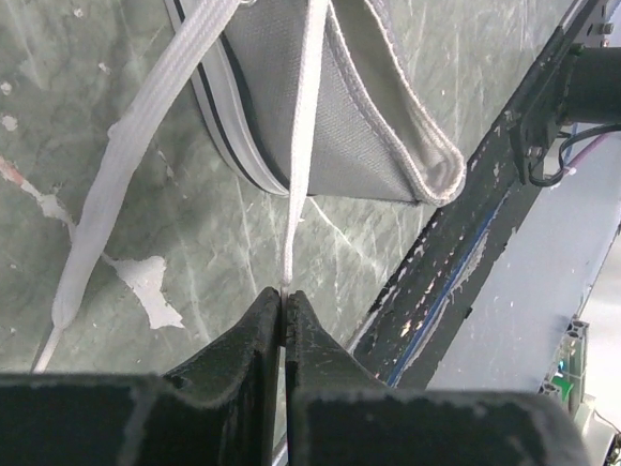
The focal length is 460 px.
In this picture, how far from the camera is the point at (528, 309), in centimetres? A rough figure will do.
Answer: Roughly 53 cm.
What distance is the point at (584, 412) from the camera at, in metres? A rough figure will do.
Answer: Roughly 0.89 m.
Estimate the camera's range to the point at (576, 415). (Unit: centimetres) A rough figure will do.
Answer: Roughly 89 cm.
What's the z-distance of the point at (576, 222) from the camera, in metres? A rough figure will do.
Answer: Roughly 0.60 m.
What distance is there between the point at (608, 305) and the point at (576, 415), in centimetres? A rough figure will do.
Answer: Roughly 62 cm.
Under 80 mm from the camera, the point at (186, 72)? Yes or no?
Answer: No.
